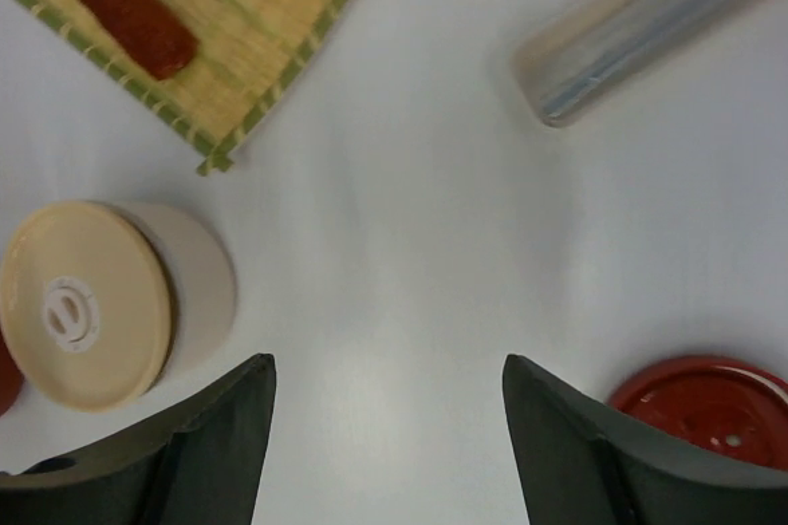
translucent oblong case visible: Y
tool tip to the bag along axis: no bag in view
